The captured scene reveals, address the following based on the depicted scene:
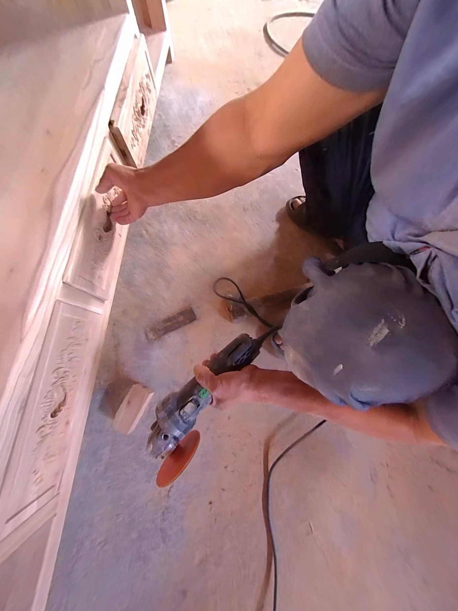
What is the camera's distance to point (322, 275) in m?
0.203

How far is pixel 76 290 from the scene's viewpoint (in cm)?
39.4

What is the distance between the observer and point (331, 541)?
46.6 centimetres

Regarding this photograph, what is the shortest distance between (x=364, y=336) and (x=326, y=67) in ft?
0.793

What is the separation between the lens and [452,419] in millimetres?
208

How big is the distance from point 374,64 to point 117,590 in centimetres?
94.5

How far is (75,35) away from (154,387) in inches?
35.86

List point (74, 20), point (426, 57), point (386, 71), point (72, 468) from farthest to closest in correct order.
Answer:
point (74, 20) → point (72, 468) → point (386, 71) → point (426, 57)

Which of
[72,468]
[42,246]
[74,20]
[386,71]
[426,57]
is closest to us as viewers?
[426,57]

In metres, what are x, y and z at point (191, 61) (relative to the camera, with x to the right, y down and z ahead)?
(-0.168, -1.105, 0.877)

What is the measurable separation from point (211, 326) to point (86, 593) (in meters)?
0.643

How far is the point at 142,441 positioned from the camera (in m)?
0.504

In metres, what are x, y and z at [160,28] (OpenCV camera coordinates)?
(-0.279, -1.119, 0.783)

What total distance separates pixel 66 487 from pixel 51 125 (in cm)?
76.6

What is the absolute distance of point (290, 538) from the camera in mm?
479

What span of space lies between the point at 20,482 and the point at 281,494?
539 mm

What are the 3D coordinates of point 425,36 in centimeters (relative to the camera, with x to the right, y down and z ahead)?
(13.7, -18.8, 13.5)

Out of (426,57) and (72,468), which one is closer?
(426,57)

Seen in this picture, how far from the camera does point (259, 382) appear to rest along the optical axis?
0.326 m

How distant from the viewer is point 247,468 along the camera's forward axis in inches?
19.51

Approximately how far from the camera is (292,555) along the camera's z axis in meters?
0.476

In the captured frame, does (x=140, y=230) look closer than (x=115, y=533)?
No
